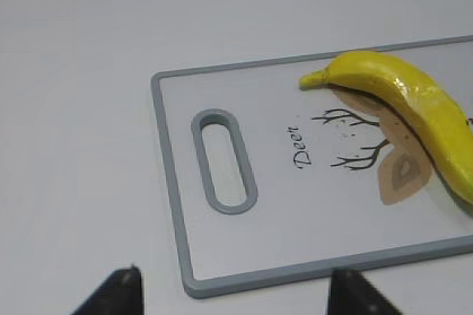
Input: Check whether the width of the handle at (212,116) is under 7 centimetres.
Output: yep
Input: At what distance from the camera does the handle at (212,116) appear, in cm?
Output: roughly 48.5 centimetres
